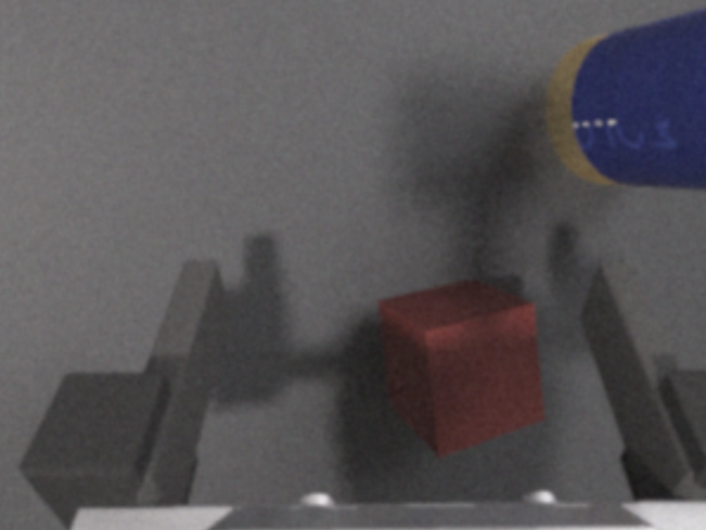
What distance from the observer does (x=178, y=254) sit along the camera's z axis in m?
0.177

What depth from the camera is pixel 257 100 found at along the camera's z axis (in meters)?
0.174

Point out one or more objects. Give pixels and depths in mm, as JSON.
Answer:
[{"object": "block", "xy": [463, 363], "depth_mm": 171}]

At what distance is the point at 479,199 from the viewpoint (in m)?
0.206

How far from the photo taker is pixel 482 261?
8.33 inches

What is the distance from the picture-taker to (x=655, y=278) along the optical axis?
0.241 m
